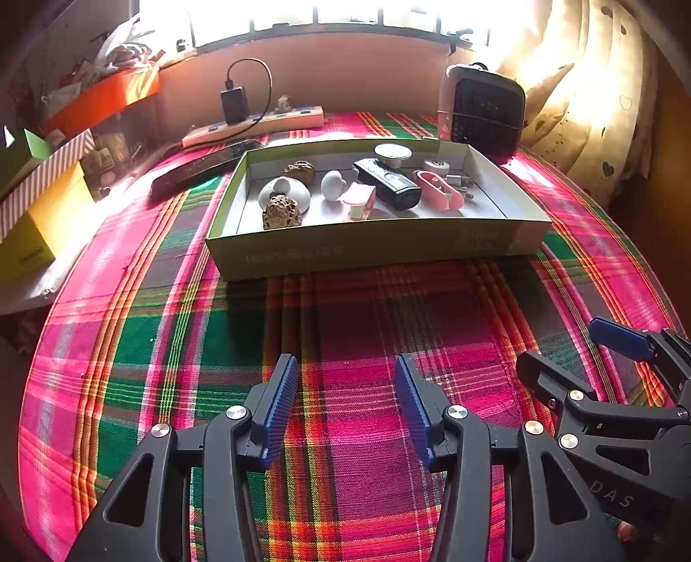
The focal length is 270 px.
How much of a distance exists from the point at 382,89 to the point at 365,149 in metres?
0.386

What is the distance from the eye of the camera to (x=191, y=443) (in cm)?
6.4

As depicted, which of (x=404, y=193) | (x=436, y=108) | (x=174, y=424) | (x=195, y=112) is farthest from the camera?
(x=436, y=108)

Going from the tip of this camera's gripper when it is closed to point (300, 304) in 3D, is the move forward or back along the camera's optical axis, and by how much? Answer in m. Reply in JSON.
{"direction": "forward", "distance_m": 0.020}

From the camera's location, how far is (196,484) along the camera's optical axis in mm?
86

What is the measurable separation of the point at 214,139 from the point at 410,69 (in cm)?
44.0

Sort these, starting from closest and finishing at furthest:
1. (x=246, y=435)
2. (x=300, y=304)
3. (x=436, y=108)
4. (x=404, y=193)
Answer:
(x=246, y=435) < (x=300, y=304) < (x=404, y=193) < (x=436, y=108)

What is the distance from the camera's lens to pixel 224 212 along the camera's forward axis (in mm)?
164

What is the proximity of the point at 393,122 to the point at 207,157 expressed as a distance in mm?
323

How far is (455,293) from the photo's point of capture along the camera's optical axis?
15.5 cm

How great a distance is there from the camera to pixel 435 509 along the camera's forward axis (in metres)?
0.081

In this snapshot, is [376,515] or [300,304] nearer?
[376,515]

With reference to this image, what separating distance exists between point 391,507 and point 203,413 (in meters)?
0.097

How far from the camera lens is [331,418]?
11.0cm

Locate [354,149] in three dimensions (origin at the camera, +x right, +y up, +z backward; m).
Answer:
(0.009, 0.143, -0.237)

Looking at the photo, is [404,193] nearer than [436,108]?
Yes

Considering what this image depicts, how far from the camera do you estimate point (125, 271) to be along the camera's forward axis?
173 millimetres

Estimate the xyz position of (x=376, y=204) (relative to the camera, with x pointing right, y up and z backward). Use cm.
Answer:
(2.6, 7.4, -21.1)

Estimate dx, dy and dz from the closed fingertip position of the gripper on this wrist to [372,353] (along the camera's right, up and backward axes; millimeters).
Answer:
(14, 5, -1)

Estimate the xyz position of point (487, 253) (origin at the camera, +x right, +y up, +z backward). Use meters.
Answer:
(0.101, 0.029, -0.170)

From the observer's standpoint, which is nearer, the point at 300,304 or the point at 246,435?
the point at 246,435

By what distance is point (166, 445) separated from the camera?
0.185 feet

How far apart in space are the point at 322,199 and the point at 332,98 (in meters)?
0.428

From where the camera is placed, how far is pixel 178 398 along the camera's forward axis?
4.41 inches

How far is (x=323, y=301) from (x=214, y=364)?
71 millimetres

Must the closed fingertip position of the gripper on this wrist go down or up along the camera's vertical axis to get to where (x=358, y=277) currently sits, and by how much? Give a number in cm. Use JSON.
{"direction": "up", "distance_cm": 4.5}

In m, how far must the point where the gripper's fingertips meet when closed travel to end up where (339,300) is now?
0.038
